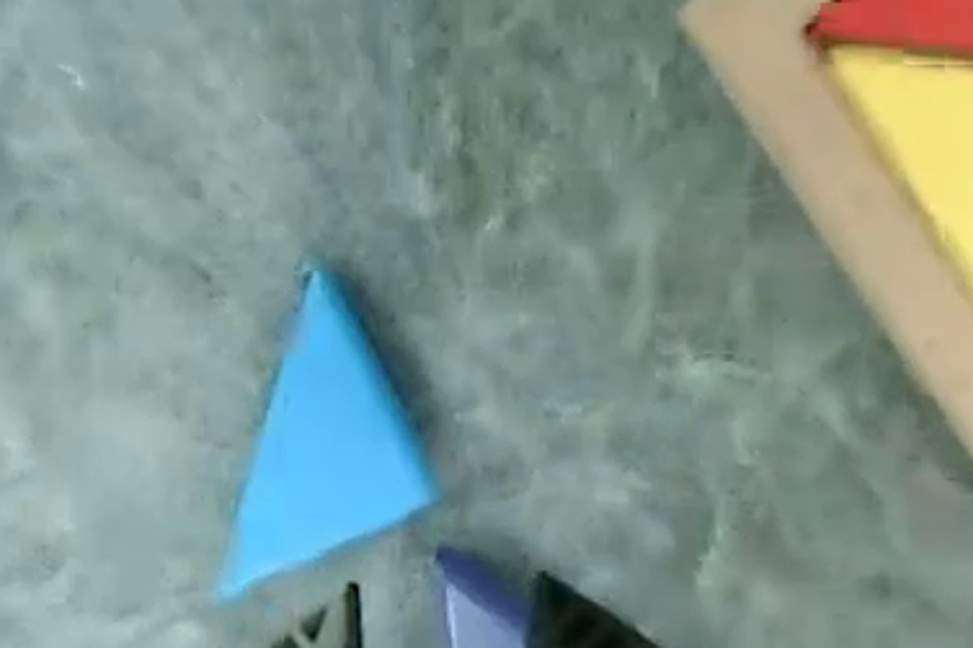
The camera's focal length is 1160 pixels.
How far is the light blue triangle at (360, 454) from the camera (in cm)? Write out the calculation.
Physical size ≈ 2.5 cm
Endpoints: (259, 429), (431, 472)
Apparent size = √((431 − 259)² + (472 − 429)²) = 177 px
Distance = focal length × physical size ÷ apparent size = 1160 × 2.5 ÷ 177 = 16.4 cm
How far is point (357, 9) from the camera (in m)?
0.15
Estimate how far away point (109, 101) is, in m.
0.15
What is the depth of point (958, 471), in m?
0.17
